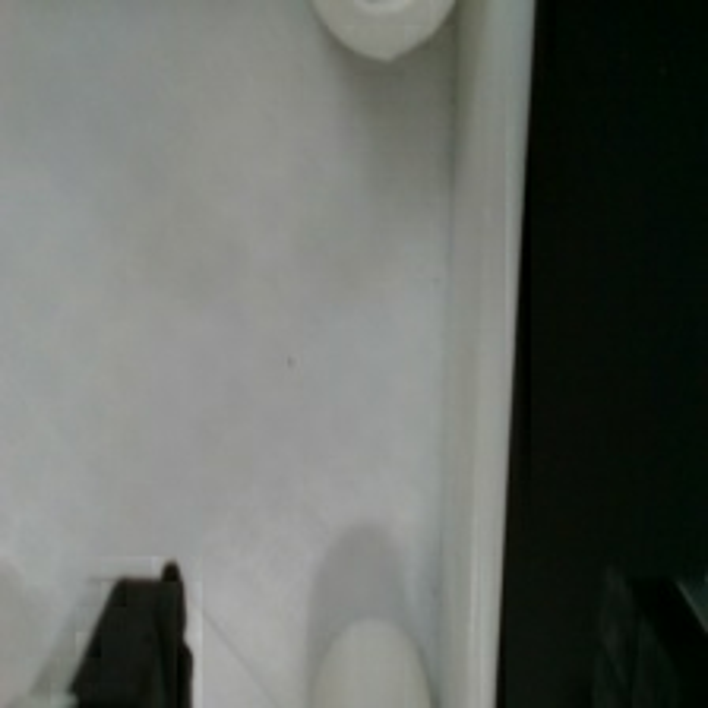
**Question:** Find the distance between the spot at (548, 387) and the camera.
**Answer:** 5.1 inches

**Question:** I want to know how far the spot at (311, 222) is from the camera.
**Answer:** 4.5 inches

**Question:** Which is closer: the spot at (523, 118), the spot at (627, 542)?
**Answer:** the spot at (523, 118)

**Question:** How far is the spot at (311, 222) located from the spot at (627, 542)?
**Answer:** 3.9 inches

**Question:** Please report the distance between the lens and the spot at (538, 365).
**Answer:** 5.0 inches

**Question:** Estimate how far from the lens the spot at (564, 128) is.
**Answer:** 4.6 inches

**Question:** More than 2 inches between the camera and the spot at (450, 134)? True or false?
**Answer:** true

